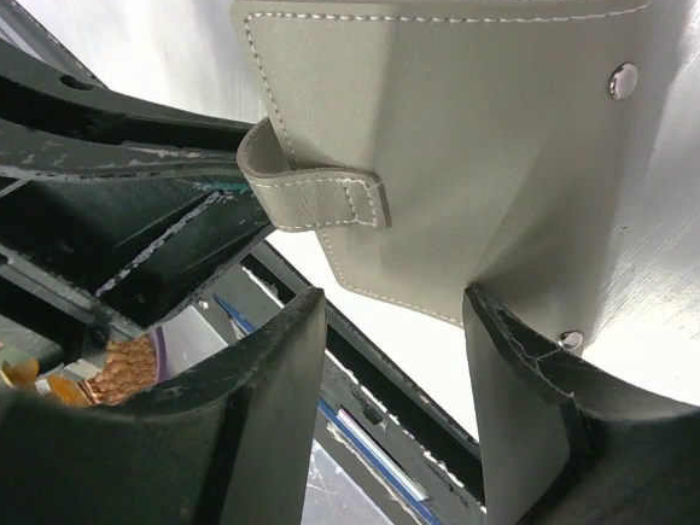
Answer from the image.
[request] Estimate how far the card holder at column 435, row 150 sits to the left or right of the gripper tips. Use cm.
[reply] 0.9 centimetres right
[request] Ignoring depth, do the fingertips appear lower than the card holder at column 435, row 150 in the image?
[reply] yes
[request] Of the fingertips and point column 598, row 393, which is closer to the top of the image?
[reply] the fingertips
